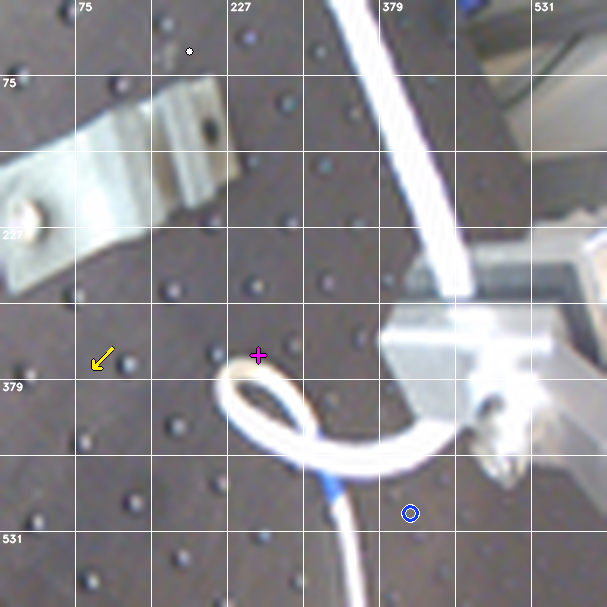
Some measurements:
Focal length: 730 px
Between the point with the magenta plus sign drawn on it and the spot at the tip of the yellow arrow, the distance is 64 mm.
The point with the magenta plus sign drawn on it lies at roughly 264 mm from the camera.
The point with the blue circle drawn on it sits 316 mm from the camera.
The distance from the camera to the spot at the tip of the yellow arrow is 224 mm.
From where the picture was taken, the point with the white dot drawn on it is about 246 mm away.
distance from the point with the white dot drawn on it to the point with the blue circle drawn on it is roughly 175 mm
